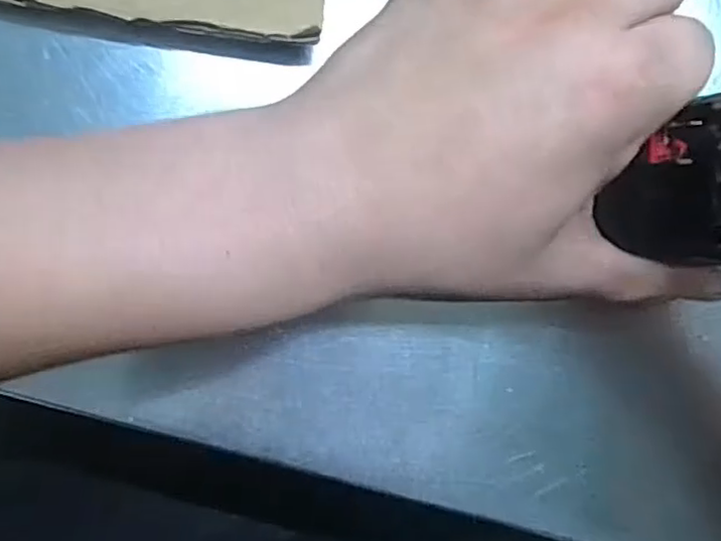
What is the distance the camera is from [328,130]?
155 mm

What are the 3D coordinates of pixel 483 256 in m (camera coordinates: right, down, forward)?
(0.030, -0.005, 0.162)

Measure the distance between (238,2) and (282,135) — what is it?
56 mm

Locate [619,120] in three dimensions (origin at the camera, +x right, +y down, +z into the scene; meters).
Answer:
(0.062, -0.037, 0.153)

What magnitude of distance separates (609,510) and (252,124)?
18.5cm

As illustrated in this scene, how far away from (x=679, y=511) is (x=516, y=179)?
0.16 m

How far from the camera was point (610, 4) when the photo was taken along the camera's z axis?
15.5 cm

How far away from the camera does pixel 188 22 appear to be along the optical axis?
177 millimetres

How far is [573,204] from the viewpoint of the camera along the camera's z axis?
16.2cm

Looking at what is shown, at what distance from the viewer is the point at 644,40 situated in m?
0.15

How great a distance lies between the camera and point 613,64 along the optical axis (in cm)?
14.8

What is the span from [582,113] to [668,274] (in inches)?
2.63

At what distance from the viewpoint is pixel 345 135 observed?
154 mm

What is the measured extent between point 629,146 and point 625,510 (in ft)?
0.47

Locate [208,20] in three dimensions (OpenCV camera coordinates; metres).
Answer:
(-0.046, -0.076, 0.178)

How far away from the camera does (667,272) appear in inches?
7.56

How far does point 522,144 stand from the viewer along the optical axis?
15.0cm
